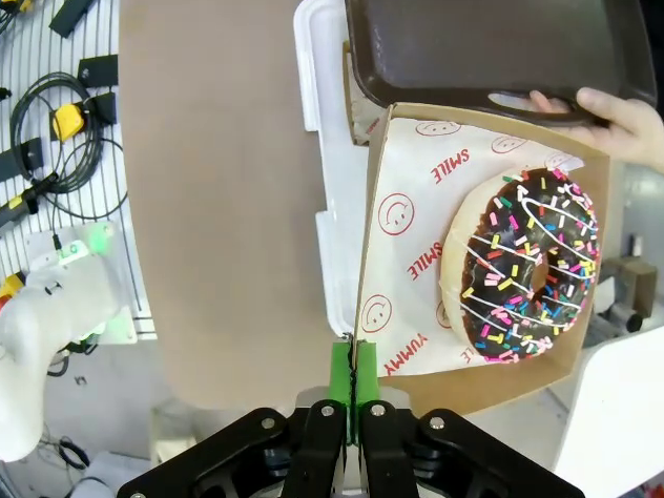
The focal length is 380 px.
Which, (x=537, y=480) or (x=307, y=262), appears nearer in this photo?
(x=537, y=480)

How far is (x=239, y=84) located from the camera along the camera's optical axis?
440mm

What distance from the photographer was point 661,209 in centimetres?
142.9

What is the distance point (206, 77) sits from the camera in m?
0.436

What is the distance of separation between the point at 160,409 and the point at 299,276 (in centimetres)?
147.2

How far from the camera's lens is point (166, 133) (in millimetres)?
449

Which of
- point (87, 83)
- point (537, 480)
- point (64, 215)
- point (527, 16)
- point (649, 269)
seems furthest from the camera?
point (649, 269)

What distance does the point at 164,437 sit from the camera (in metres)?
1.419

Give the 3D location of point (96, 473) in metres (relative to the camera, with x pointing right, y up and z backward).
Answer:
(-1.192, -1.120, -1.414)

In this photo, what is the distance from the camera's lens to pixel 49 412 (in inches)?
60.67

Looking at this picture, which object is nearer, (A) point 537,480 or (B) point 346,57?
(A) point 537,480

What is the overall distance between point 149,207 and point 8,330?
265 mm

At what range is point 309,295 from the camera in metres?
0.506

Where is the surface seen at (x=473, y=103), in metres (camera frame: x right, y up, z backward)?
(0.113, 0.117, -0.277)

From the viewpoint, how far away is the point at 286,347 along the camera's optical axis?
0.521m

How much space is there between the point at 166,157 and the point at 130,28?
0.199 m

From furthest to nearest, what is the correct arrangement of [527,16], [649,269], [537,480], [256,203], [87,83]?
[649,269]
[87,83]
[256,203]
[527,16]
[537,480]

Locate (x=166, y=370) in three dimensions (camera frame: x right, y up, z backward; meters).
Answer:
(-0.252, -0.183, -0.522)

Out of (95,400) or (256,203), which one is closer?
(256,203)

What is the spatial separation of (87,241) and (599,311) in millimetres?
1475

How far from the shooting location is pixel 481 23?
28.2 cm

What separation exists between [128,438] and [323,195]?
1.821 metres

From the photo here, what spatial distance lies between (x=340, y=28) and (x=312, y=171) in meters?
0.187
